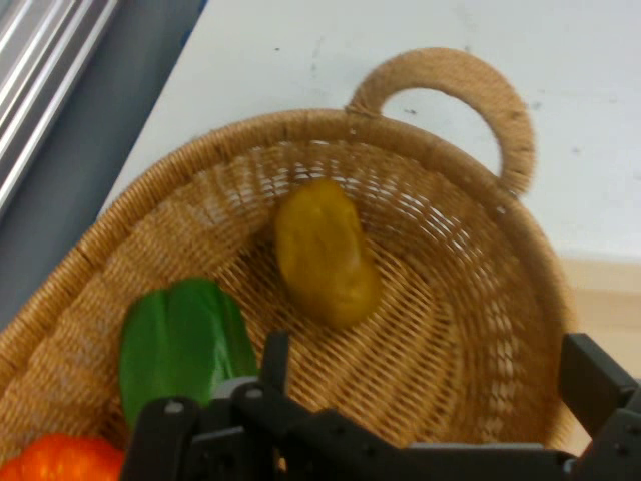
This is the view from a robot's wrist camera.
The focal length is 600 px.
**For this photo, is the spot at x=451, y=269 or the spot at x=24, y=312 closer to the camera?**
the spot at x=24, y=312

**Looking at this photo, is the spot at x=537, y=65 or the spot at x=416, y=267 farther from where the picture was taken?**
the spot at x=537, y=65

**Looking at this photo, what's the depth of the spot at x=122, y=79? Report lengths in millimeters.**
488 mm

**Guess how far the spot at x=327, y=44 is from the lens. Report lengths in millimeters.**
475 mm

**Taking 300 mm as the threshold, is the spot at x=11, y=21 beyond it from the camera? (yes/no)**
yes

